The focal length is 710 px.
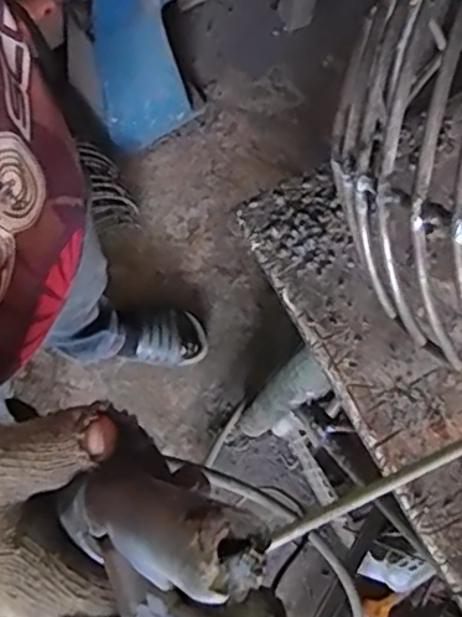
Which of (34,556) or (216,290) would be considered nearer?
(34,556)

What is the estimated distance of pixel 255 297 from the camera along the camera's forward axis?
1.296 metres

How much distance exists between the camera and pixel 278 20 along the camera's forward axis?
144.3cm

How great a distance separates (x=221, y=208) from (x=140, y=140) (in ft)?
0.635

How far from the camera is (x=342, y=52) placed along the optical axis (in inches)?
55.58

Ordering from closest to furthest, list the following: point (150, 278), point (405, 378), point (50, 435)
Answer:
point (50, 435) → point (405, 378) → point (150, 278)

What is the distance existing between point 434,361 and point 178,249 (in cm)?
98.5

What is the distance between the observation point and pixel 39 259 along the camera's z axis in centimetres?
33.4

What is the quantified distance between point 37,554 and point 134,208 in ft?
3.478

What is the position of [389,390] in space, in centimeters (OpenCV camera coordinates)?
(8.1, 4.2, 35.8)

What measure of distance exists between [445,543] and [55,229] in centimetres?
24.3

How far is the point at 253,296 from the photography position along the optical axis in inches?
51.15

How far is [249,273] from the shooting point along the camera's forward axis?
131.7 centimetres

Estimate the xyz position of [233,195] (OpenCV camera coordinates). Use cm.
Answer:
(0.5, -21.6, 136.3)

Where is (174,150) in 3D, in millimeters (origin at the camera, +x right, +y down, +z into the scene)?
(-108, -299, 1361)

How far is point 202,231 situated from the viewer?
4.368 ft

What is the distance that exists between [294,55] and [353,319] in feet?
3.905

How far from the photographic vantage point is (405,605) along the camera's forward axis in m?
1.089

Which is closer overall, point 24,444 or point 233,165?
point 24,444

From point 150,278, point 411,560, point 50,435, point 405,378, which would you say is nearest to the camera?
point 50,435

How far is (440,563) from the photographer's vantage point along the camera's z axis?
1.105ft

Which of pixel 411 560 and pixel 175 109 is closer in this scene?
pixel 411 560
